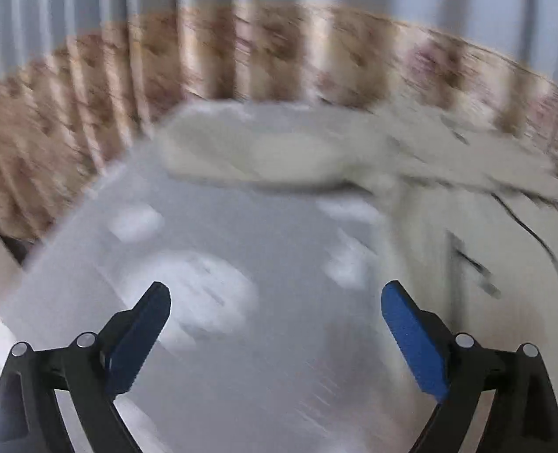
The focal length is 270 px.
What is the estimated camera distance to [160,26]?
497 mm

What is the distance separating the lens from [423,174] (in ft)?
1.090

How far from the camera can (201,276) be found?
236 millimetres

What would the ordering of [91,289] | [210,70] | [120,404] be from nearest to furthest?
[120,404] < [91,289] < [210,70]

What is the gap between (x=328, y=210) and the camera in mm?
307

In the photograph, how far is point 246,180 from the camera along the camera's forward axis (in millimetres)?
347

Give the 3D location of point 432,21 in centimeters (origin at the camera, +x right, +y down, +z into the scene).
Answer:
(36.9, -47.3, 42.3)

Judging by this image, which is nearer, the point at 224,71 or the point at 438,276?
the point at 438,276

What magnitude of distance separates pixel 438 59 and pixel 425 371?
702mm

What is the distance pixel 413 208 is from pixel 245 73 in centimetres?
48.4

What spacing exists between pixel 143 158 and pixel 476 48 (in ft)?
2.775

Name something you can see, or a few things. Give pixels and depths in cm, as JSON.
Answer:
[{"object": "jacket", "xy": [449, 202], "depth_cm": 30.6}]

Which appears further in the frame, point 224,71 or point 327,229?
point 224,71

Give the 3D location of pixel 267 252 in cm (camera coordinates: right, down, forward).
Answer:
(-1.1, 2.5, 26.0)

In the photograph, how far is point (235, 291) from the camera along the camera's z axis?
225 mm

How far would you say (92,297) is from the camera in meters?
0.205

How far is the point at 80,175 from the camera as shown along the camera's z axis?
813 mm

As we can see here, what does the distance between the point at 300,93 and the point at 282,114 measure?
15.3 cm
